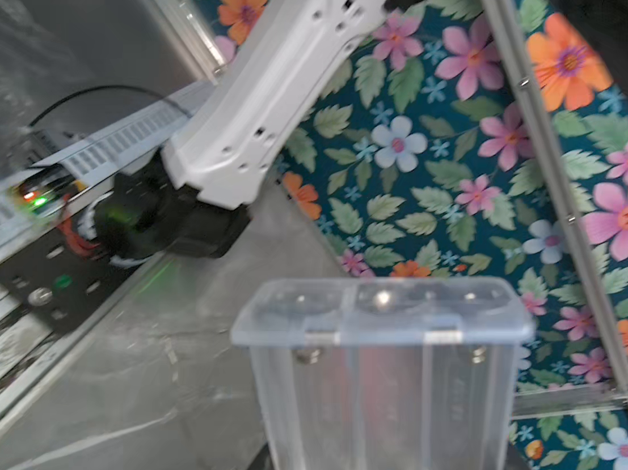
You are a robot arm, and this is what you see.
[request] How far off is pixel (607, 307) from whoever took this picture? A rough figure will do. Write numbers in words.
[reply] Fifty-seven centimetres.
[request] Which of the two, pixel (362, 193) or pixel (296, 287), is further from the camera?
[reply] Pixel (362, 193).
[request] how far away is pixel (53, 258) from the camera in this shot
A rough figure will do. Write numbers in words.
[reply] Thirty-seven centimetres.
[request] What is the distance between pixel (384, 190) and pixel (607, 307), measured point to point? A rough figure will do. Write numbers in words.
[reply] Forty-two centimetres.
